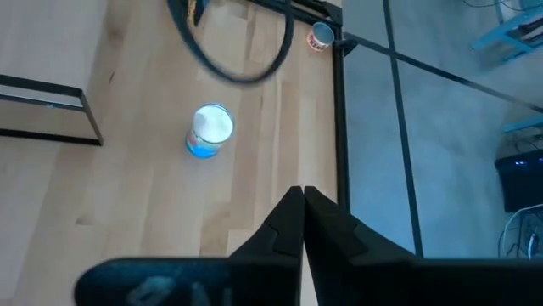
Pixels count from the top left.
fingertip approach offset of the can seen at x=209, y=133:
0.322 m
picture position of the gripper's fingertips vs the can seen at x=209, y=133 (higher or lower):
Lower
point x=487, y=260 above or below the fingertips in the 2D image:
Below
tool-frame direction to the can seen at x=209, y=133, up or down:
Down
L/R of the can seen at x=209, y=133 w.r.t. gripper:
Left
